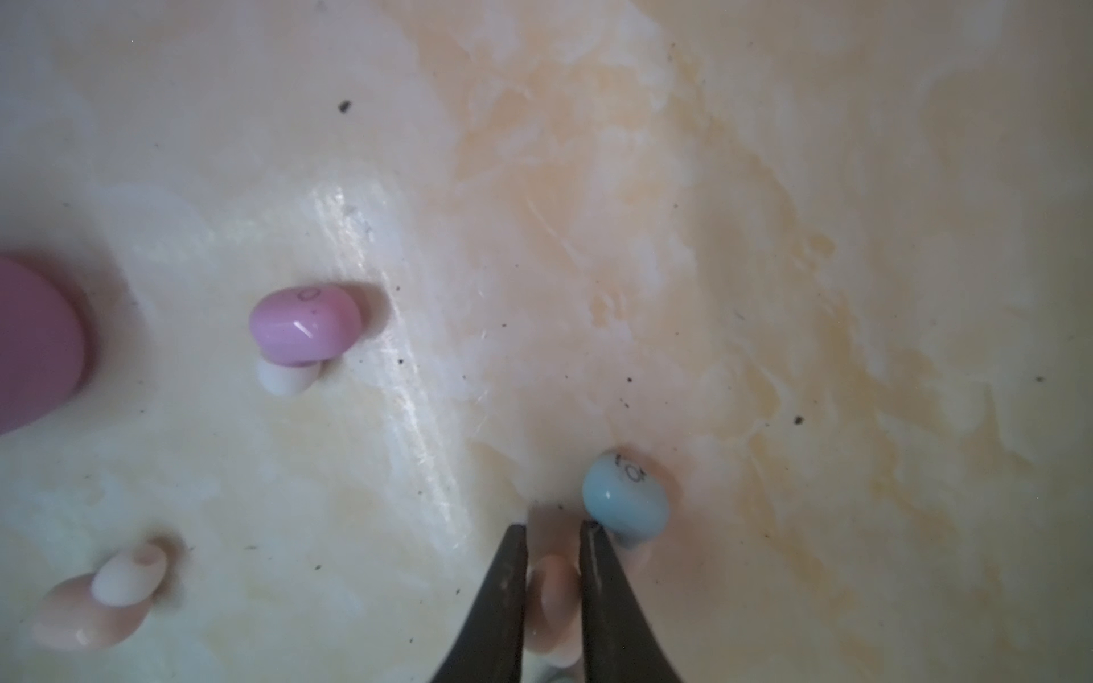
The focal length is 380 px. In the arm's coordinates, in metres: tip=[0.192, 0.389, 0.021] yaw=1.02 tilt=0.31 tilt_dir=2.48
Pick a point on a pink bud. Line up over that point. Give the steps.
Pink bud: at (553, 592)
Where the gripper would land: (551, 542)
Error right in the image ≈ 0.001 m
Error up in the image ≈ -0.007 m
Image right, in the arm's axes = (cos(yaw), sin(yaw)) = (cos(1.02), sin(1.02)) = (0.523, 0.852)
Image up, in the arm's axes = (-sin(yaw), cos(yaw)) = (-0.852, 0.523)
Move = error right * image right + error up * image up = 0.001 * (0.523, 0.852) + (-0.007) * (-0.852, 0.523) = (0.006, -0.003) m
Target = tip + move = (0.192, 0.389) + (0.006, -0.003) = (0.198, 0.386) m
Distance to move = sqrt(0.006^2 + (-0.003)^2) = 0.007 m
Lined up to begin with (within 0.02 m)? 0.007 < 0.02, so yes
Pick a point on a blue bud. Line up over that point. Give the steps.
Blue bud: at (627, 493)
Where the gripper would land: (551, 542)
Error right in the image ≈ 0.018 m
Error up in the image ≈ 0.015 m
Image right, in the arm's axes = (cos(yaw), sin(yaw)) = (cos(1.02), sin(1.02)) = (0.523, 0.852)
Image up, in the arm's axes = (-sin(yaw), cos(yaw)) = (-0.852, 0.523)
Move = error right * image right + error up * image up = 0.018 * (0.523, 0.852) + 0.015 * (-0.852, 0.523) = (-0.003, 0.023) m
Target = tip + move = (0.192, 0.389) + (-0.003, 0.023) = (0.189, 0.412) m
Distance to move = sqrt((-0.003)^2 + 0.023^2) = 0.023 m
Lined up to begin with (within 0.02 m)? 0.023 >= 0.02, so no
